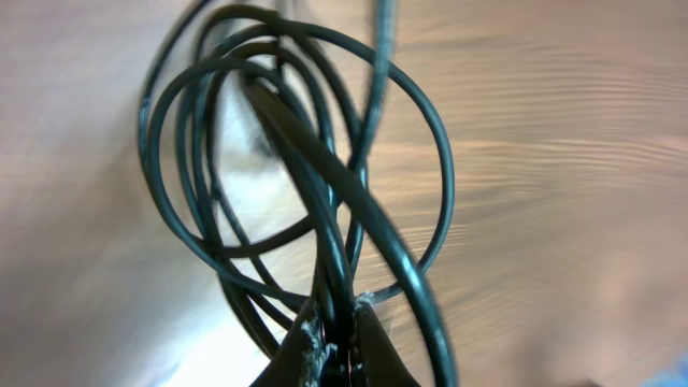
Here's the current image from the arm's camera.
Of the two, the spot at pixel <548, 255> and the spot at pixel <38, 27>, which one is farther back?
That's the spot at pixel <548, 255>.
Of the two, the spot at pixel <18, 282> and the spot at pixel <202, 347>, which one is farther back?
That's the spot at pixel <202, 347>.
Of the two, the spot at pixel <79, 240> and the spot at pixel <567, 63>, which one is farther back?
That's the spot at pixel <567, 63>.
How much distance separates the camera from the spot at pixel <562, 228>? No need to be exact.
It's roughly 45 cm from the lens.
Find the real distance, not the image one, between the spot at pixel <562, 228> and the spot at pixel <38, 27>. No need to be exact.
Best guess: 55 cm.
